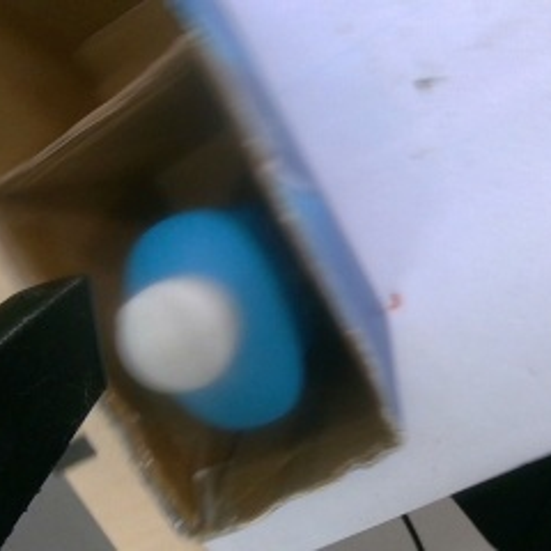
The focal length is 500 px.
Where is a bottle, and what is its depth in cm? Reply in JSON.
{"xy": [210, 331], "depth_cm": 14.0}
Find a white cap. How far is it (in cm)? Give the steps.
Pixel: (180, 315)
Edge pixels: (118, 335), (237, 335)
Apparent size = 237 − 118 = 119 px
Actual size ≈ 3.3 cm
Distance = focal length × actual size ÷ apparent size = 500 × 3.3 ÷ 119 = 13.9 cm
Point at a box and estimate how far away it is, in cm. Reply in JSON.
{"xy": [102, 122], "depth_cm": 16.2}
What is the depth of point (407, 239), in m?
0.318
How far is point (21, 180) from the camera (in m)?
0.169
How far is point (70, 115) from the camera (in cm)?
27.2
